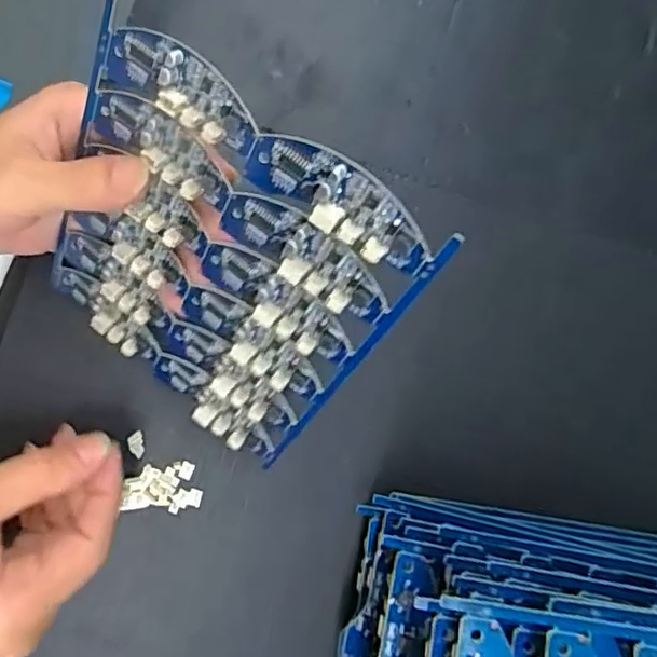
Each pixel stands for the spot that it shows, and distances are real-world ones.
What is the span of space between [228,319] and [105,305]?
76 mm

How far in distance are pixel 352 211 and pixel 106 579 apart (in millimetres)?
231

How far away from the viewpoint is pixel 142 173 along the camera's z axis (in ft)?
0.699

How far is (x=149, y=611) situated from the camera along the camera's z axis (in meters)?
0.324

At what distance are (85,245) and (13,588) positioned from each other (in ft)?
0.447

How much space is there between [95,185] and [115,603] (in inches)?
8.27

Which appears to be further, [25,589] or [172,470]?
[172,470]

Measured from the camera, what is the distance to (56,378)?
13.74 inches

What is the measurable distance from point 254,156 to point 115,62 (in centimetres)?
6.2

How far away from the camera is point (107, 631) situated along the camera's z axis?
12.41 inches

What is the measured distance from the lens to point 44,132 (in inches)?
9.06

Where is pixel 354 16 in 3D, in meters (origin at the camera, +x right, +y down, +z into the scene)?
(0.013, -0.180, 0.349)

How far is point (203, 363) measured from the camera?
0.277 meters

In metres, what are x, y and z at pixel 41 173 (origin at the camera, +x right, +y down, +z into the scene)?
(-0.108, -0.058, 0.218)

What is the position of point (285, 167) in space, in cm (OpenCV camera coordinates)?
(-1.5, -5.2, 19.9)

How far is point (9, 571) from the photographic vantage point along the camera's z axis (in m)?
0.232

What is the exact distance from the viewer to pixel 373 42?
0.355 metres

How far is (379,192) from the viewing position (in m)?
0.190

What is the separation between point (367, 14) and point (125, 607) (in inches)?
13.33
